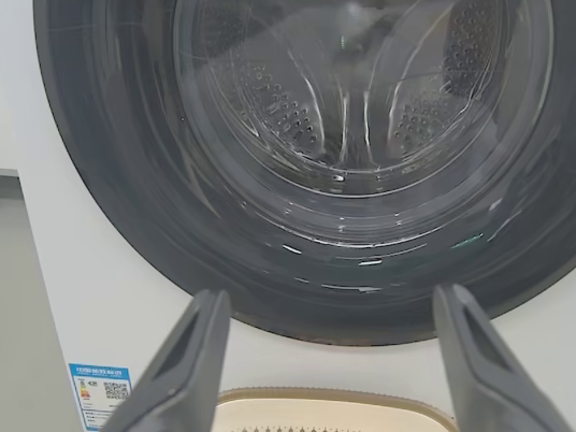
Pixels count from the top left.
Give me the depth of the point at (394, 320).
about 42.4cm

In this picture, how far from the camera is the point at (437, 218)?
about 42.2cm

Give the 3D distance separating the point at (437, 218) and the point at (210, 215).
about 18.0cm

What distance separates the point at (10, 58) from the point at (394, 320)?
about 33.9cm

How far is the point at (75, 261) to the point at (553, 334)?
about 42.1cm

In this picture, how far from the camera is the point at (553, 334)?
about 46.3cm

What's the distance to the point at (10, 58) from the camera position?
about 37.1cm

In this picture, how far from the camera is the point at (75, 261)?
about 46.3cm

